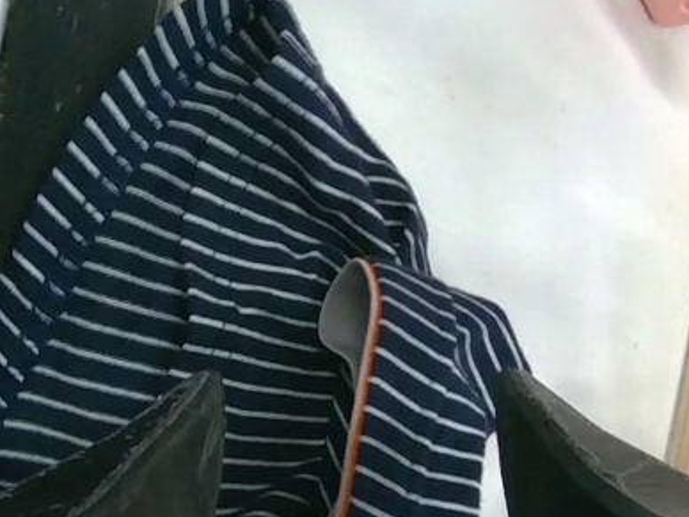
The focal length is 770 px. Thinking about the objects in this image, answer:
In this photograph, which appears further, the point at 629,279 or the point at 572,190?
the point at 629,279

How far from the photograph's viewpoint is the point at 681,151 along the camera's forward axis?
42.0cm

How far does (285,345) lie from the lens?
0.20 metres

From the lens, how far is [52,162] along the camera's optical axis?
169mm

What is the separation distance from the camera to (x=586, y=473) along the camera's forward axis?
89mm

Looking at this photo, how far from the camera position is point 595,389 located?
0.34 m

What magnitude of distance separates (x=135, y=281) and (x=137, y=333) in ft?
0.04

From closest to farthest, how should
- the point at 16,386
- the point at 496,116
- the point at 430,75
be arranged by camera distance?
1. the point at 16,386
2. the point at 430,75
3. the point at 496,116

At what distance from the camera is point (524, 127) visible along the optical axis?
0.30m

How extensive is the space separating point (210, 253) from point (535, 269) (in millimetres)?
161

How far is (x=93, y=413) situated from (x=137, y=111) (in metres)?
0.07

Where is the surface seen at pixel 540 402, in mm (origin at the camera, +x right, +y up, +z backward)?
(30, -22, -117)

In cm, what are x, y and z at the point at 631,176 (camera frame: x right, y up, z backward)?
(13.9, 3.9, -37.0)

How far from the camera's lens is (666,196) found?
0.41 m

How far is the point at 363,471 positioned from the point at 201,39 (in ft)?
0.35

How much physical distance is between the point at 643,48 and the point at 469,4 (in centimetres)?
15.3

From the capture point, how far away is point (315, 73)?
0.19 metres

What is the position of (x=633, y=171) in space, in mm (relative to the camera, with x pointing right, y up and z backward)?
(141, 42, -372)

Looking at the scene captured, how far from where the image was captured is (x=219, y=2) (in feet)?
0.61

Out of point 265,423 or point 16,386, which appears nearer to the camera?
point 16,386

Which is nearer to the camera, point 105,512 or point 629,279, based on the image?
point 105,512

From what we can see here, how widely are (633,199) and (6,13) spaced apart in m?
0.30

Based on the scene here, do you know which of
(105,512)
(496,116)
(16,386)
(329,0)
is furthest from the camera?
(496,116)
